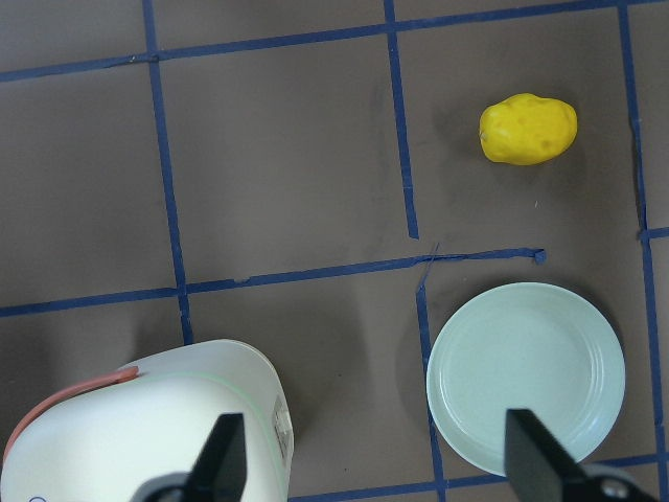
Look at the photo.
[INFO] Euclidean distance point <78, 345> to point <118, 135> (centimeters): 22
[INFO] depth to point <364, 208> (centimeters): 49
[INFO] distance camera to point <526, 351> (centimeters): 49
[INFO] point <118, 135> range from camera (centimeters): 49
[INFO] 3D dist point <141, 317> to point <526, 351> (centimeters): 39
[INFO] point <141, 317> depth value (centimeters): 50
